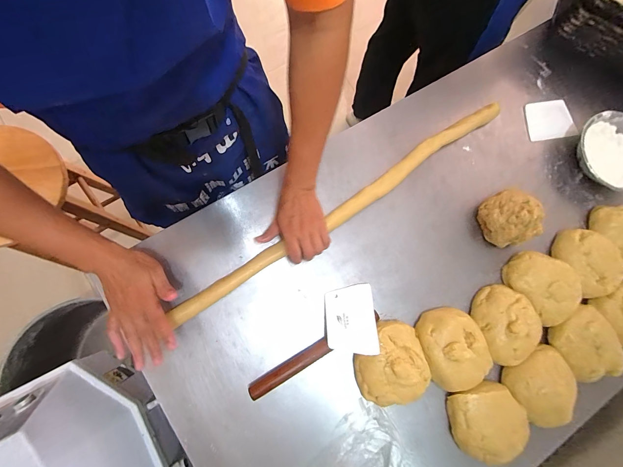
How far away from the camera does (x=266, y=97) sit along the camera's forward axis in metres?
0.54

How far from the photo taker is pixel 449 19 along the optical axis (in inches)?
30.23

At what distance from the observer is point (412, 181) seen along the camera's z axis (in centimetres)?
64.2

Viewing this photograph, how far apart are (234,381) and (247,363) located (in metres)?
0.04

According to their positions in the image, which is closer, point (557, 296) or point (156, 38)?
point (156, 38)

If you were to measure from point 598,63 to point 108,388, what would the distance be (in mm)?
1337

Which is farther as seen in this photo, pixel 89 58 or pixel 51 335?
pixel 51 335

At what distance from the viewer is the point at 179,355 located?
1.686 ft

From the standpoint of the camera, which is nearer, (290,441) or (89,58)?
(89,58)

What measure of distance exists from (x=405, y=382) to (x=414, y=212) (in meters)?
0.34

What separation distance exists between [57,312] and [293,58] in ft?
2.96

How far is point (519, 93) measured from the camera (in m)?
0.74

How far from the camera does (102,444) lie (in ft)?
1.63

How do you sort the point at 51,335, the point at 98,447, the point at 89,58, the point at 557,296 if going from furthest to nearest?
the point at 51,335 > the point at 557,296 > the point at 98,447 > the point at 89,58

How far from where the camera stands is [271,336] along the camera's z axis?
21.61 inches

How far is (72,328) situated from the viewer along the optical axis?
92.4cm

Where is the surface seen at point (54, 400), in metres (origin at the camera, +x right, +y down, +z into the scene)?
(-0.454, 0.294, 0.482)

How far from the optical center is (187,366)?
1.686ft

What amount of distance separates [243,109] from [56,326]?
96.2 centimetres

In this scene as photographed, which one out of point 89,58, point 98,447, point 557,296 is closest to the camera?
point 89,58

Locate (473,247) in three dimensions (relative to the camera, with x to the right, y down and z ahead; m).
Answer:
(0.355, 0.032, 0.642)

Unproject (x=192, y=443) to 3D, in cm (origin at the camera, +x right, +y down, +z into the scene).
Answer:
(-21.1, 37.0, 48.9)

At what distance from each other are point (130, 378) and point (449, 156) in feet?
2.95
